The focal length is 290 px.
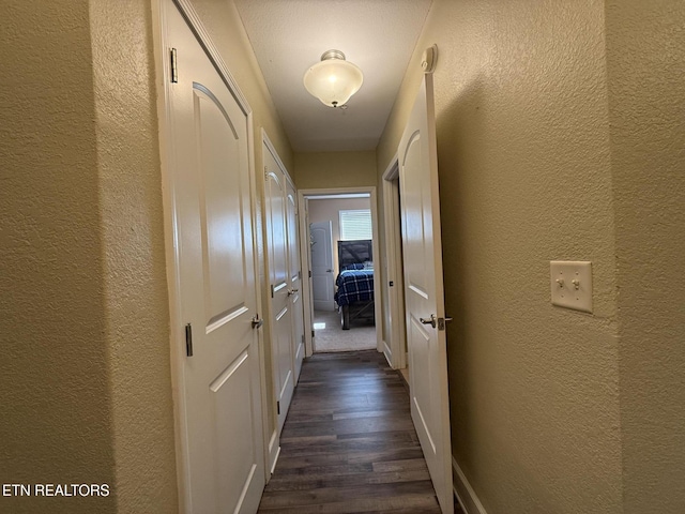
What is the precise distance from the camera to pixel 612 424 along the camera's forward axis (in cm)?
62

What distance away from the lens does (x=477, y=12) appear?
1.08 meters

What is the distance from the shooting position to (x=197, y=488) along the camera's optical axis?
0.85 meters

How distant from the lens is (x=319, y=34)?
163 centimetres

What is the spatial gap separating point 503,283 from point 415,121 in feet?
2.79

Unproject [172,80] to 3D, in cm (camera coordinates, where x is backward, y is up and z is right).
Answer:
(-81, 49, -47)

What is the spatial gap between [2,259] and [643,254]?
1.27 m

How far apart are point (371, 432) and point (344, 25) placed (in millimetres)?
2472

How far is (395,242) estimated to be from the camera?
9.61 ft

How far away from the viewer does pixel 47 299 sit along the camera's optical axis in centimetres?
56

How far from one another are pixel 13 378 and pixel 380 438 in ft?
6.05

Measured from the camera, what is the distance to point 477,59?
3.60 ft

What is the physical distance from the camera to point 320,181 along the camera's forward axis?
3389mm

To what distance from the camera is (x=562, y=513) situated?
776 millimetres

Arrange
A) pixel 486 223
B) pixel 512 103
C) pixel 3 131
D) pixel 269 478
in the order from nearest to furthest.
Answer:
pixel 3 131, pixel 512 103, pixel 486 223, pixel 269 478

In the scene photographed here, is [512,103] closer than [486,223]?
Yes

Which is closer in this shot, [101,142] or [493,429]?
[101,142]

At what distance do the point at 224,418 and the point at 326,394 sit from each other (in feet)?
5.14

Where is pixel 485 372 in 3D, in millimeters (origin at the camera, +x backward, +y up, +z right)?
(-1168, -465, 578)

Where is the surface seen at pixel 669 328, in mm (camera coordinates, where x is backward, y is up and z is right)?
(-594, -146, 673)

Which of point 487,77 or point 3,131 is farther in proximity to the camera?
point 487,77

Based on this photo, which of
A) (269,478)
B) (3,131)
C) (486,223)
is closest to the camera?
(3,131)

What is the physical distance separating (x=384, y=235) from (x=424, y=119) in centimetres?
194
